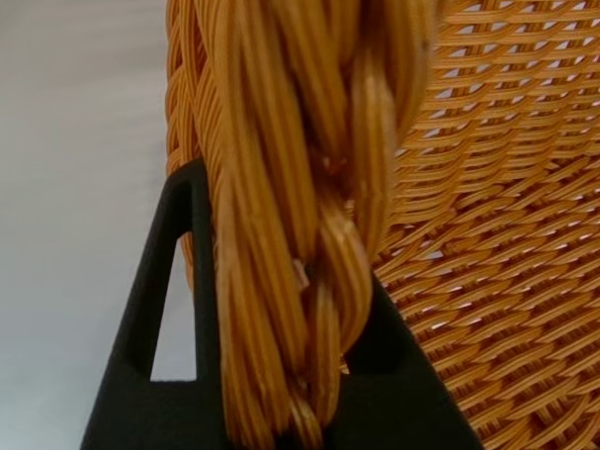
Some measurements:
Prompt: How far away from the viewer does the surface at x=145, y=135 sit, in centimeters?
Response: approx. 19.2 centimeters

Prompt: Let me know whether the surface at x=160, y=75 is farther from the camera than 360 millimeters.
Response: no

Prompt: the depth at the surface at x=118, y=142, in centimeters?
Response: approx. 18.8 centimeters

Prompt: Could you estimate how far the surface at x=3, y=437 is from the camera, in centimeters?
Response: approx. 20.0 centimeters

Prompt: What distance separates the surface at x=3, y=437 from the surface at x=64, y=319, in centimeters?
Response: approx. 4.5 centimeters

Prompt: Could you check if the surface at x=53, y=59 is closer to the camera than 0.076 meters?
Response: no

